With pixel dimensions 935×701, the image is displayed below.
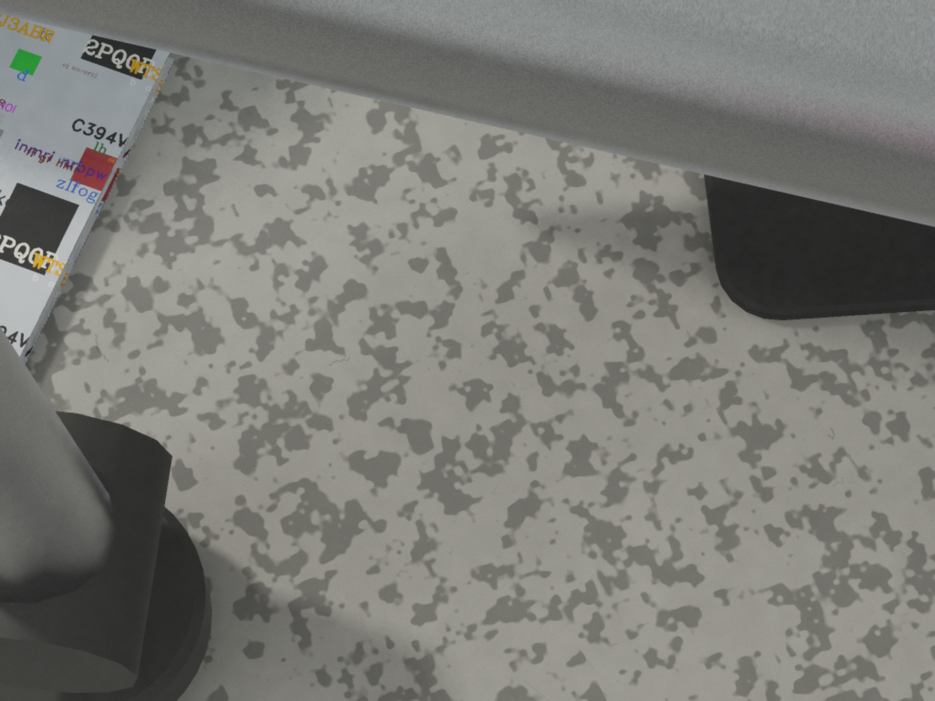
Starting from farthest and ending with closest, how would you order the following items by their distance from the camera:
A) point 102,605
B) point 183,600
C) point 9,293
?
point 9,293 → point 183,600 → point 102,605

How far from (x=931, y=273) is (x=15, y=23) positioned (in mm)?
410

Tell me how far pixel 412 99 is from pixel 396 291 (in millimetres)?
570

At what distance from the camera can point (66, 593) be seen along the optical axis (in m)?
0.800

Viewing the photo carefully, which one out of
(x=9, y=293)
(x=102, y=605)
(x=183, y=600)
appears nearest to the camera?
(x=102, y=605)

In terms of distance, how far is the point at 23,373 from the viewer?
2.287 ft

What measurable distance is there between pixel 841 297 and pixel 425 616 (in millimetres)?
220

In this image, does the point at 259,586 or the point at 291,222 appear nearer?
the point at 259,586

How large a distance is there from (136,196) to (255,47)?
0.607 m

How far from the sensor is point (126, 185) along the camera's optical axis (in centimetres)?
99.9

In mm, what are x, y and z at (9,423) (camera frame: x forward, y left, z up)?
(683, 135, -21)

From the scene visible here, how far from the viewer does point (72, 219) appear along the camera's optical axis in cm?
98.1

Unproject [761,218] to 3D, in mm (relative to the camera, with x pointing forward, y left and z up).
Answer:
(986, -125, 56)

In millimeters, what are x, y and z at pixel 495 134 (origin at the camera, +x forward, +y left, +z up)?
(1010, -12, 94)

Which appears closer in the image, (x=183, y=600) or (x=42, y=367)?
(x=183, y=600)

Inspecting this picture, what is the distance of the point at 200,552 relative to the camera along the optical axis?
3.081 feet

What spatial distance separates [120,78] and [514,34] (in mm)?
635

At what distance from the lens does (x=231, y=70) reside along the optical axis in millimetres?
1021

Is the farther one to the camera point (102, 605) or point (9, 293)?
point (9, 293)

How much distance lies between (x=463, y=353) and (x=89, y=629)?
0.770 feet

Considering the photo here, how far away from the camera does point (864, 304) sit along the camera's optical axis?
97.2 cm

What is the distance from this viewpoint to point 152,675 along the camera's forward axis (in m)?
0.885

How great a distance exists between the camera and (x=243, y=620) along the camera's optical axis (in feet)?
3.048
